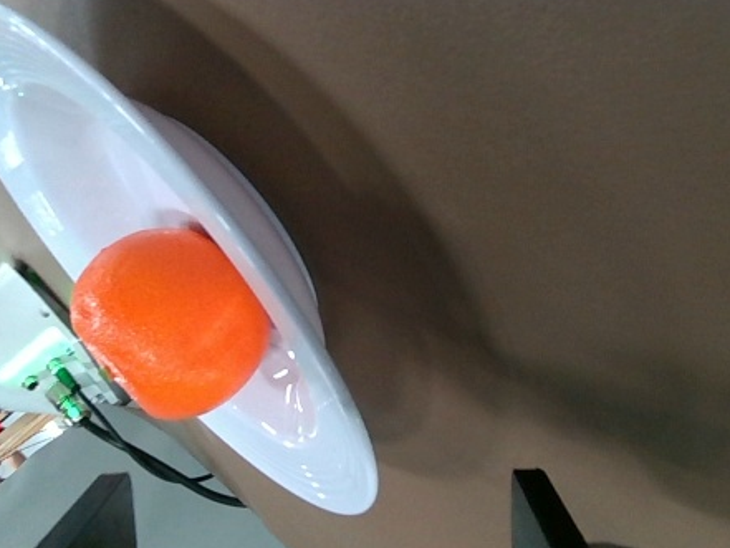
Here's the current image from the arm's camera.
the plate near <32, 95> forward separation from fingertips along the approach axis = 66 millimeters
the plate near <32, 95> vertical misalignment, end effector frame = 104 millimeters up
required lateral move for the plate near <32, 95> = left
